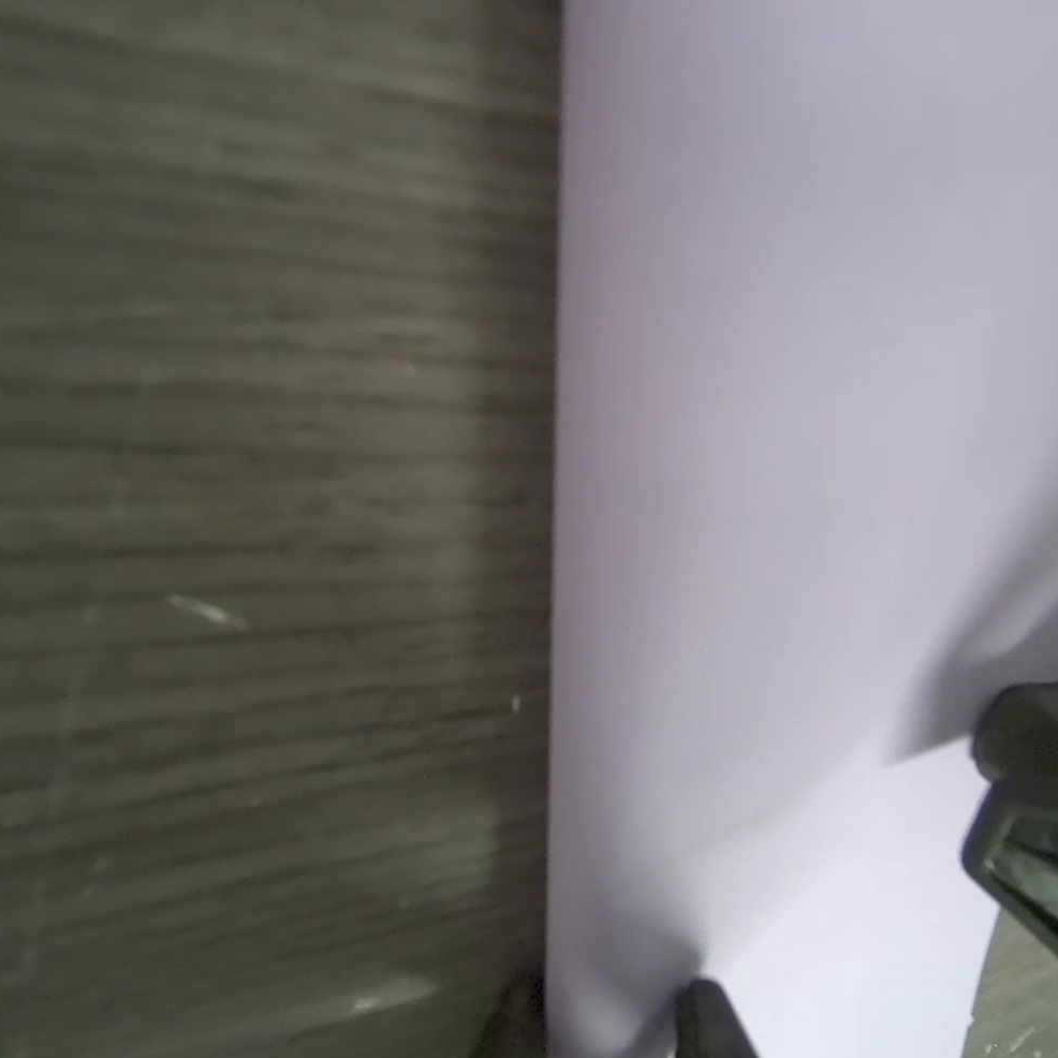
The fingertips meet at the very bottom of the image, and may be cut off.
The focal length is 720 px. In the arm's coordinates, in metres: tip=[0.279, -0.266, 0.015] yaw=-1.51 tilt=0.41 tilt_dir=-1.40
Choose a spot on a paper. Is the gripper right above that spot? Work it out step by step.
Paper: at (896, 203)
Where the gripper would land: (595, 1031)
Error right in the image ≈ 0.028 m
Error up in the image ≈ 0.090 m
Image right, in the arm's axes = (cos(yaw), sin(yaw)) = (cos(-1.51), sin(-1.51)) = (0.061, -0.998)
Image up, in the arm's axes = (-sin(yaw), cos(yaw)) = (0.998, 0.061)
Move = error right * image right + error up * image up = 0.028 * (0.061, -0.998) + 0.090 * (0.998, 0.061) = (0.092, -0.022) m
Target = tip + move = (0.279, -0.266) + (0.092, -0.022) = (0.371, -0.288) m
Distance to move = sqrt(0.092^2 + (-0.022)^2) = 0.095 m
Lined up (within 0.02 m)? 0.095 >= 0.02, so no
